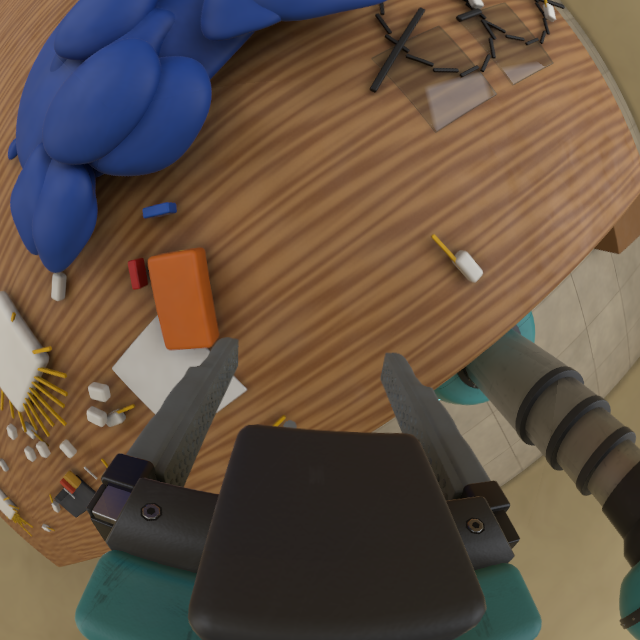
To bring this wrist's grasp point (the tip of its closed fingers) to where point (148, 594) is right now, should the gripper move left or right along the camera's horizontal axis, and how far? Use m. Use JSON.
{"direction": "left", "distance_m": 0.022}

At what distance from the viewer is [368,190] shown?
25.2cm

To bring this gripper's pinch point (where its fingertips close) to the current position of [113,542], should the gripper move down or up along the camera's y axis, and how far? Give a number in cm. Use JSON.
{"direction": "down", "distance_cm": 1.9}

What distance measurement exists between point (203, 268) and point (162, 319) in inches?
2.38

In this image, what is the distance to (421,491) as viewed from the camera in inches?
1.42

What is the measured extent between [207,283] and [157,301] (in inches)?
1.94

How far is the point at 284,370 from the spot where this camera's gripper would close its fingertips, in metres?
0.144

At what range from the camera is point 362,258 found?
271 millimetres

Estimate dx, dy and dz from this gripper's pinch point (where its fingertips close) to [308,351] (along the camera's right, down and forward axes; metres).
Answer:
(-0.006, 0.009, 0.131)

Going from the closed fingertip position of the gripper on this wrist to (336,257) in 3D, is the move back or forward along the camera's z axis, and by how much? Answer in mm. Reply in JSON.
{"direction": "forward", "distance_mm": 103}

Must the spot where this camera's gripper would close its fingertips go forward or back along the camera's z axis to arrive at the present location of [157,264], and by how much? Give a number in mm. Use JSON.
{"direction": "forward", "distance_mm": 71}

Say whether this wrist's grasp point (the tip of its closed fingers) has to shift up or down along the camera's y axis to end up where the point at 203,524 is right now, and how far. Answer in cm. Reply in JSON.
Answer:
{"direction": "down", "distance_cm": 1.7}

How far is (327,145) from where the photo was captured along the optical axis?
0.782 feet

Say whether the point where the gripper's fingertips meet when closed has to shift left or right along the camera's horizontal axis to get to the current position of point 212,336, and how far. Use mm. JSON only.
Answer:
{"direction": "left", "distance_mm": 93}

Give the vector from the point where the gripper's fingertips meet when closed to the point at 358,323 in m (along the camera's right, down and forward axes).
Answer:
(0.042, -0.019, 0.123)

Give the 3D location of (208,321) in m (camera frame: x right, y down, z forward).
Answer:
(-0.099, 0.001, 0.260)

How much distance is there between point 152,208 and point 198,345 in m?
0.130

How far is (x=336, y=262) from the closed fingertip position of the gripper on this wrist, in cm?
12.9

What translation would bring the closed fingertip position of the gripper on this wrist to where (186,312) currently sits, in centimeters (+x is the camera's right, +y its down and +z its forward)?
(-11.3, -2.8, 8.5)

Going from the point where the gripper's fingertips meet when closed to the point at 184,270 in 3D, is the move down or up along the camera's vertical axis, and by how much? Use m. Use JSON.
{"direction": "up", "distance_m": 0.064}
